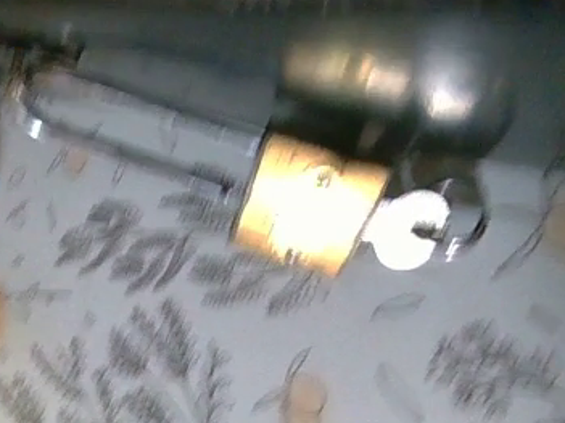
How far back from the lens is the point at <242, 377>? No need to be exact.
The point at <242, 377> sits about 15 centimetres away.
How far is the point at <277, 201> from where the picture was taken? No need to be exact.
13 centimetres or so.
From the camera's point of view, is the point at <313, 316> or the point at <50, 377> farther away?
The point at <50, 377> sits farther back.
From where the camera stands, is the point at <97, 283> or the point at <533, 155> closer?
The point at <533, 155> is nearer.
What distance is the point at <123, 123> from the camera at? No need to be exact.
18 centimetres or so.
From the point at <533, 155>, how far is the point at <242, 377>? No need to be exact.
~8 centimetres
